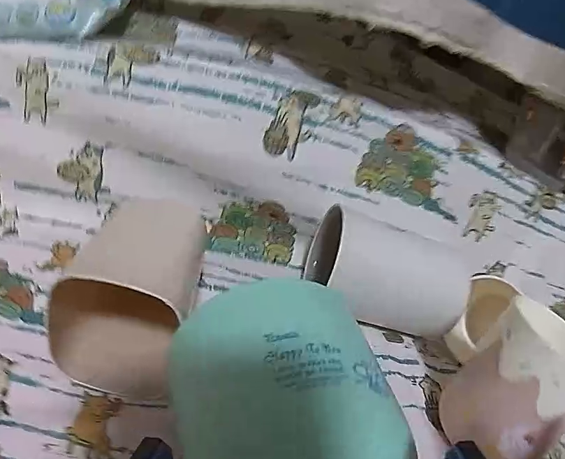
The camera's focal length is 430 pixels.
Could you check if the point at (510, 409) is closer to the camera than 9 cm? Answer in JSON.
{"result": false}

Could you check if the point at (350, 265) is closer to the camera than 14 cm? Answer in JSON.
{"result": false}

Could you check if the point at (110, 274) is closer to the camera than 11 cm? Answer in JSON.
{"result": false}

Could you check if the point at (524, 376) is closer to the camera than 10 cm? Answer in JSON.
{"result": false}

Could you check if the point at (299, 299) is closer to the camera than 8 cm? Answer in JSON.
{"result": false}

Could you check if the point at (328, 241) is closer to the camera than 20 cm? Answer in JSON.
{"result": false}

